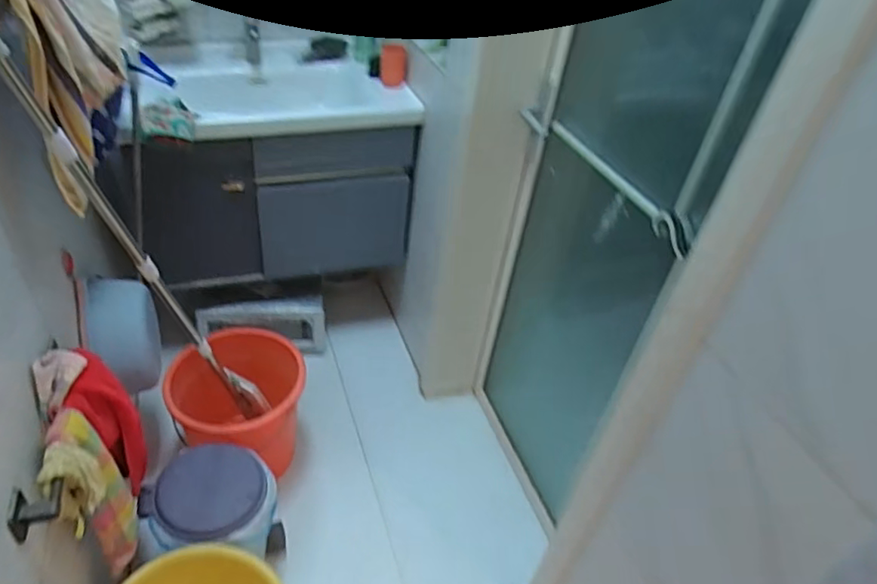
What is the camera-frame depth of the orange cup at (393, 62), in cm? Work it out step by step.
Edges: (394, 42), (392, 87)
Physical span across the view ≈ 12.6 cm
Apparent span = sqrt((394 - 392)^2 + (87 - 42)^2) = 45 px
Focal length ≈ 590 px
Distance = focal length * physical span / apparent span = 590 * 12.6 / 45 = 165.2 cm
